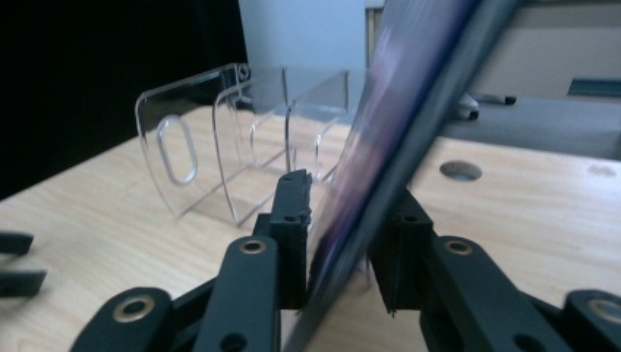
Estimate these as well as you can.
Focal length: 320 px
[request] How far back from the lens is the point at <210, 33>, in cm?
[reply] 143.9 centimetres
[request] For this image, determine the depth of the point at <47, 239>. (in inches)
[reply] 14.4 inches
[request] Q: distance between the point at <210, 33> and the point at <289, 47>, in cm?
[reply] 43.1 centimetres
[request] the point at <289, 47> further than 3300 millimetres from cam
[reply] no
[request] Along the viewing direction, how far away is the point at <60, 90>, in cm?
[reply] 118.9 centimetres
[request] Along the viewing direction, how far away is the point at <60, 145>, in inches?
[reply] 48.5 inches
